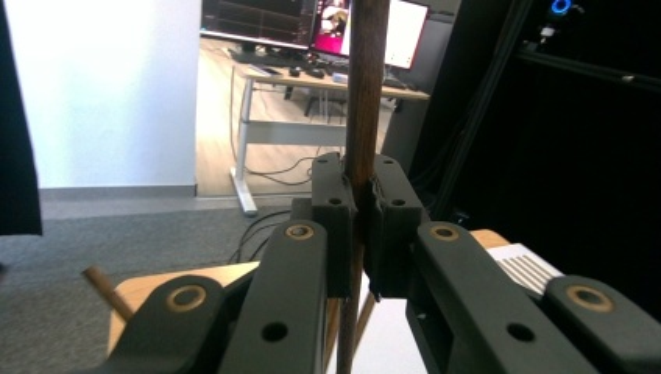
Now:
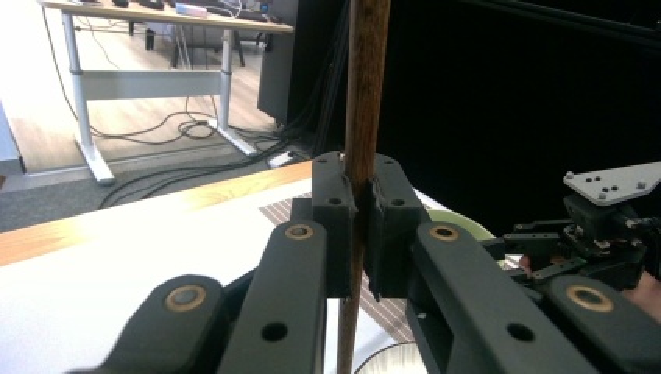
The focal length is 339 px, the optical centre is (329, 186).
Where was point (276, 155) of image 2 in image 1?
hidden
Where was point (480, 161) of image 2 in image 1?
[633, 252]
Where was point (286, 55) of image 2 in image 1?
[415, 117]
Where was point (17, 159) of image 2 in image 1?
[194, 186]
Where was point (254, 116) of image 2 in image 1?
hidden
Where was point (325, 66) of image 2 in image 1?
[454, 131]
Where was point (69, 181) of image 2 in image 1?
[224, 208]
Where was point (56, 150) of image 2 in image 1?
[216, 180]
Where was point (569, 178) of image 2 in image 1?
out of view
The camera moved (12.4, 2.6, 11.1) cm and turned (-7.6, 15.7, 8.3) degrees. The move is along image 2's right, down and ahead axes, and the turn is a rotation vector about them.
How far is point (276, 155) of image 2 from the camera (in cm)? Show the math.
Same point in image 1: hidden, so can't triangulate
Estimated depth ≈ 207.9 cm
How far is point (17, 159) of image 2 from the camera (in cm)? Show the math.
Same point in image 1: (194, 186)
Lens distortion: small
With the camera's turn undone = (194, 186) rotated by (7.6, -15.7, -8.3) degrees = (67, 167)
Disparity in x = 67 - 17 = 50 px
Pixels from centre = 67 - 329 = -262 px
Depth = (focal length · move right - pixels from centre · move ahead) / disparity = (339 · 12.4 - (-262) · 11.1) / 50 = (4203.6 - (-2908.2)) / 50 = 7111.8 / 50 = 142.2 cm
